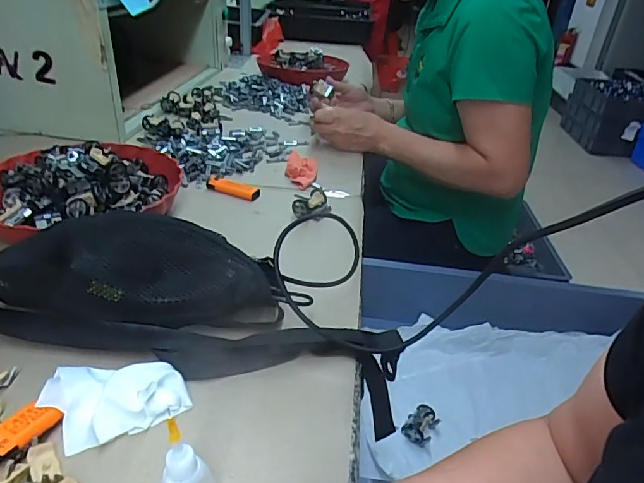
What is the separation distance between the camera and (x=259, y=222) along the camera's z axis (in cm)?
66.5

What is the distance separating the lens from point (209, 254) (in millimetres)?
445

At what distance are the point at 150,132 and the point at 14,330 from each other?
567 millimetres

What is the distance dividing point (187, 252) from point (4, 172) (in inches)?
14.65

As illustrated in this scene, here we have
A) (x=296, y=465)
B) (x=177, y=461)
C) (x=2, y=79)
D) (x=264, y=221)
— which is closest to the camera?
(x=177, y=461)

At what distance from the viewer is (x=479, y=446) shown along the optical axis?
1.187 feet

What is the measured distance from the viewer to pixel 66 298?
0.407 metres

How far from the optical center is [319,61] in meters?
1.254

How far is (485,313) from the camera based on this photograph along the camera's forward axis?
32.33 inches

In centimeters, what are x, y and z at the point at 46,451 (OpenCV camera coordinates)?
(-19.6, 14.9, 33.8)

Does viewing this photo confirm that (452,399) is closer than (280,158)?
Yes

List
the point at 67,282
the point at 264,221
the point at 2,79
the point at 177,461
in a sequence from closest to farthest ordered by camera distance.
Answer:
1. the point at 177,461
2. the point at 67,282
3. the point at 264,221
4. the point at 2,79

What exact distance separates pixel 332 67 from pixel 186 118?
0.476 metres

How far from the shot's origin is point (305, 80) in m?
1.189

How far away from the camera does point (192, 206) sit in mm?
712

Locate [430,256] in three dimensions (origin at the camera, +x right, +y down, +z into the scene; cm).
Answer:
(20.1, 2.8, 88.1)

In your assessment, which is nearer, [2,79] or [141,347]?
[141,347]

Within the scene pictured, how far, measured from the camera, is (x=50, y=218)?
0.556 m

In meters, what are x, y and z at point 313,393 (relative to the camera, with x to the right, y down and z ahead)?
(-0.008, 0.130, 0.407)

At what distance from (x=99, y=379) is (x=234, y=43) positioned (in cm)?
137.2

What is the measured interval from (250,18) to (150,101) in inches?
26.88

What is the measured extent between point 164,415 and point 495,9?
27.78 inches

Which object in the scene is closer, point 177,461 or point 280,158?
point 177,461
